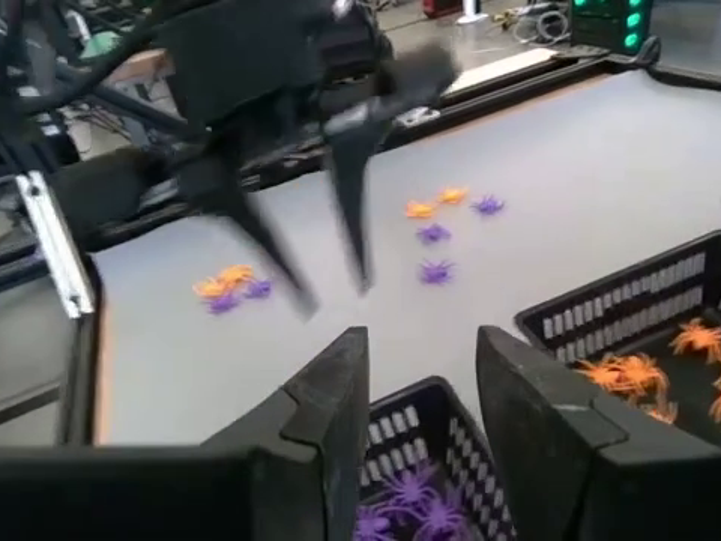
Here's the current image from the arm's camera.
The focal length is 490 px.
Q1. hey which is further back, the spot at (487, 77) or the spot at (502, 33)
Reply in plain English.
A1. Looks like the spot at (502, 33).

Q2. what is distance of the spot at (469, 244) to the camera
Reply in plain English.
A2. Its depth is about 43.1 cm.

Q3. I want the depth gap: how far behind the spot at (718, 292) is the spot at (705, 59)? Reply in plain English.
A3. The spot at (705, 59) is farther by 261.6 cm.

